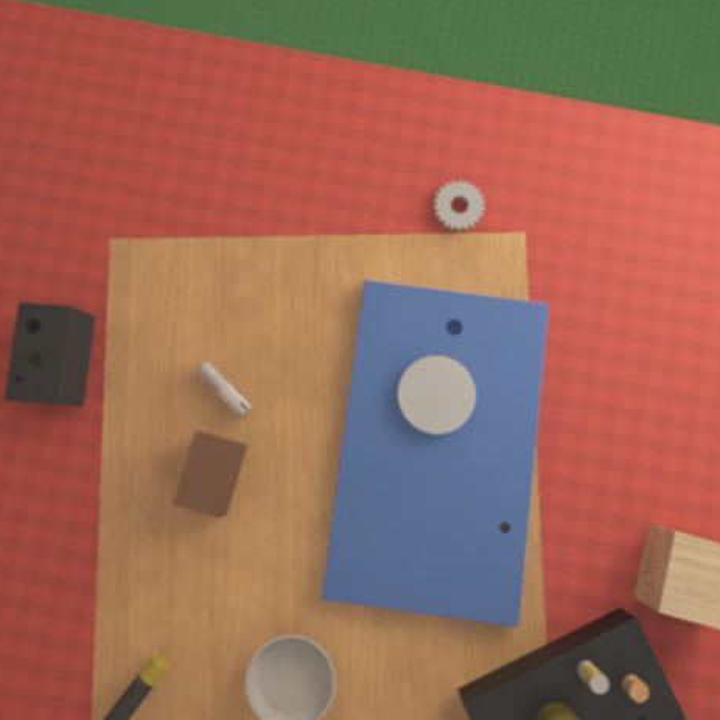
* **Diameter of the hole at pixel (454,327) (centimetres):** 1.1 centimeters
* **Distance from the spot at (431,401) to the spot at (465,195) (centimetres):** 14.8 centimeters
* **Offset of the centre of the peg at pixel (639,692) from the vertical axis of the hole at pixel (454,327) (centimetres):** 24.6 centimeters
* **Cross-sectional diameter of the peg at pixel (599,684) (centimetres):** 1.1 centimeters
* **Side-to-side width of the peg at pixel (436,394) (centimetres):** 5.2 centimeters
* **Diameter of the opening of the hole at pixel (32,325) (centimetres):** 1.0 centimeters
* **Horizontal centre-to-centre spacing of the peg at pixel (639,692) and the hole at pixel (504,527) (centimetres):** 11.5 centimeters
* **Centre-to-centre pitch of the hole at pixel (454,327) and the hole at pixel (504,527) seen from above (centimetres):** 13.6 centimeters
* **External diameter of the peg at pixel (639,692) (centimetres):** 1.1 centimeters
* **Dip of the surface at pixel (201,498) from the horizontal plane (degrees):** 0°
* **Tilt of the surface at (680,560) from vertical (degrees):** 90°
